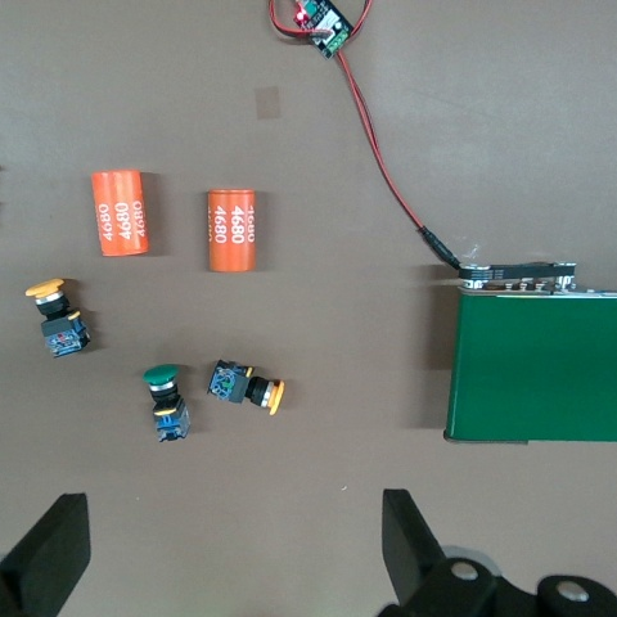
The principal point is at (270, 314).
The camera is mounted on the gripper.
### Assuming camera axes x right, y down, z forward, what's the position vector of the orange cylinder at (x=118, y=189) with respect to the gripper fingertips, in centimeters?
(-13.3, -18.1, 30.8)

